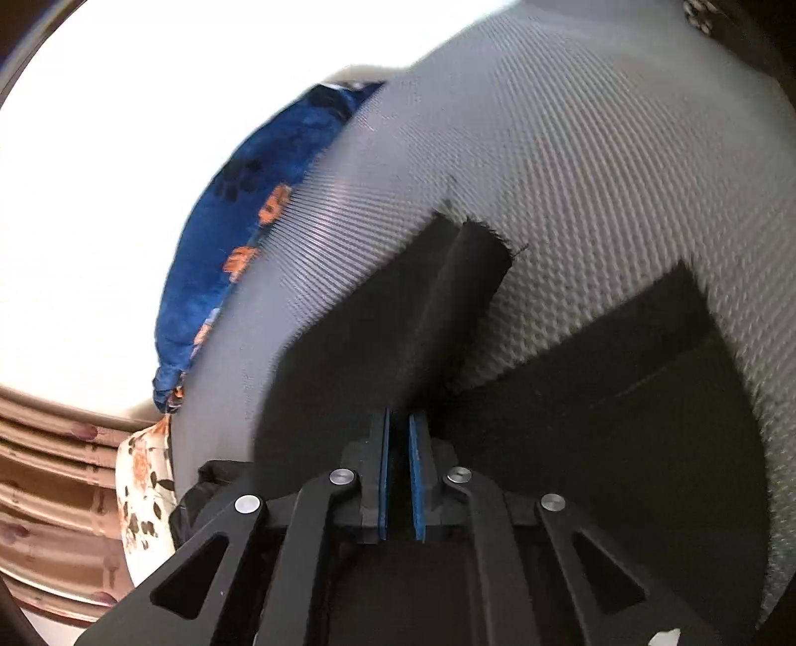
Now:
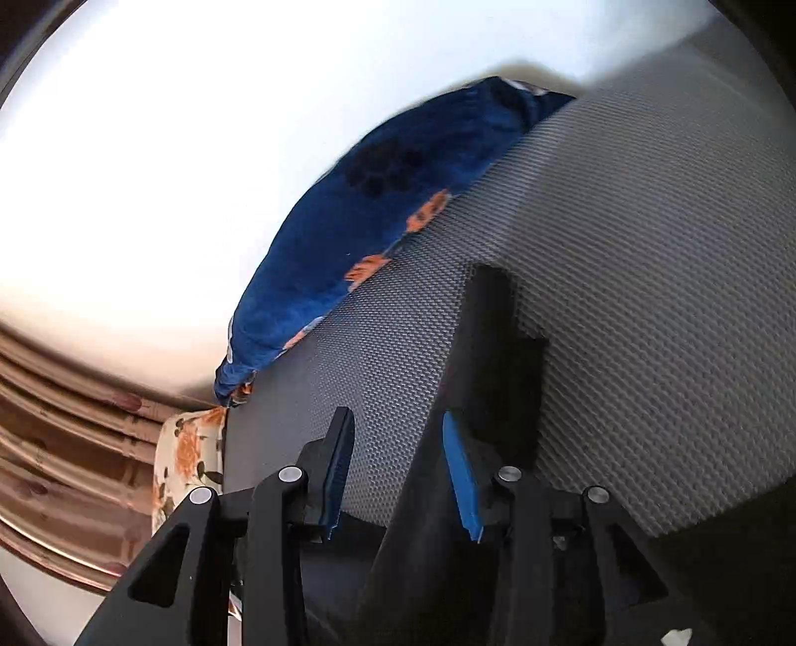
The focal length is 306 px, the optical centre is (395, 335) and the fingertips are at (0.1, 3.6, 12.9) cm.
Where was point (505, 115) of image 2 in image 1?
[320, 114]
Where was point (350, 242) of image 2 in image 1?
[222, 239]
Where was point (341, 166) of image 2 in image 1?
[211, 183]
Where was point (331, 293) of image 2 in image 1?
[217, 285]
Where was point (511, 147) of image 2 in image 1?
[333, 138]
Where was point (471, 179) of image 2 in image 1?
[304, 170]
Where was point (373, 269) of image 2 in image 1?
[244, 259]
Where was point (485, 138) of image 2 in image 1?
[306, 137]
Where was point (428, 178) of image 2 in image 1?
[268, 178]
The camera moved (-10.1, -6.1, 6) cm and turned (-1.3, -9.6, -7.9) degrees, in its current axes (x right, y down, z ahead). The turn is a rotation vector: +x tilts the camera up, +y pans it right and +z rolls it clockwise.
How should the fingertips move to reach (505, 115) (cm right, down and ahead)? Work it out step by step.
Match in image 1: (320, 114)
Lens distortion: too large to triangulate
Estimated depth ≈ 20.8 cm
Right of the camera ≈ 9.8 cm
Down from the camera ≈ -19.7 cm
Offset = (right, down, depth) - fingertips = (9.8, -19.7, 20.8) - (0.1, 3.6, 12.9) = (9.7, -23.3, 7.9) cm
Between the fingers? no
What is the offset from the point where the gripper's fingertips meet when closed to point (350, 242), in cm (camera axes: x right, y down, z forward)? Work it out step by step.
Match in image 1: (222, 239)
Lens distortion: too large to triangulate
Estimated depth ≈ 31.4 cm
Right of the camera ≈ -4.7 cm
Down from the camera ≈ -10.0 cm
Offset = (right, down, depth) - fingertips = (-4.7, -10.0, 31.4) - (0.1, 3.6, 12.9) = (-4.8, -13.6, 18.5) cm
Between the fingers? no
